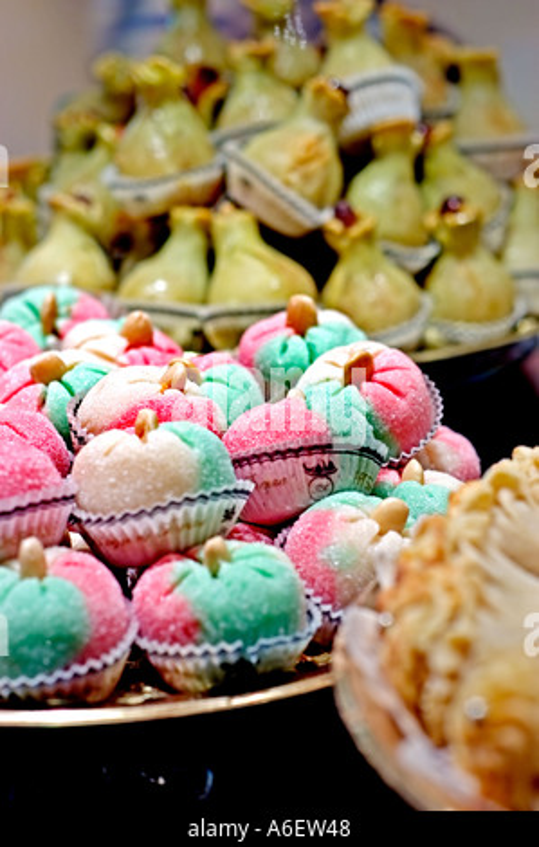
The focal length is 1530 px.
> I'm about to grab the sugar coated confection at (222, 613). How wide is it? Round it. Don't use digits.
three centimetres
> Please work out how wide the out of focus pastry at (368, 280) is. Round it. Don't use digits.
three centimetres
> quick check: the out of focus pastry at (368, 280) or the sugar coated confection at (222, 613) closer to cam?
the sugar coated confection
